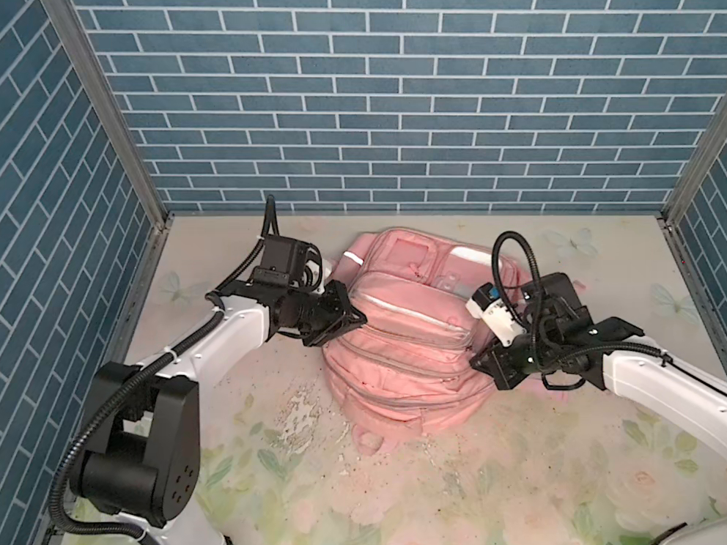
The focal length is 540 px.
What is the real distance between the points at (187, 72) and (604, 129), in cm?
82.0
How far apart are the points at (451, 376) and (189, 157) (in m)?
0.722
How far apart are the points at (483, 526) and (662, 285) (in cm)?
62.7
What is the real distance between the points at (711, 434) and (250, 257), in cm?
57.4
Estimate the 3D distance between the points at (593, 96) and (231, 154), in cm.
74.0
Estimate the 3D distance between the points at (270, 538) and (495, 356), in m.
0.432
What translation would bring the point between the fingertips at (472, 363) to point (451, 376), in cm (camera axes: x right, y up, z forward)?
-3.3, -2.2, 1.0
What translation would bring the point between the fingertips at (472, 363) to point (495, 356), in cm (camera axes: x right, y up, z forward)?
1.8, 3.0, -10.2
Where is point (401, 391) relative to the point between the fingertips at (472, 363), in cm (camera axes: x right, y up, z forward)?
-11.4, -4.7, 1.1
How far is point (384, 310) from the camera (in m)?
0.914
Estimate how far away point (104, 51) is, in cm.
96.7
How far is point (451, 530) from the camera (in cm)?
81.5
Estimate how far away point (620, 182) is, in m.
1.212
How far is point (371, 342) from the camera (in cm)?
89.1
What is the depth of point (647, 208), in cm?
127.4
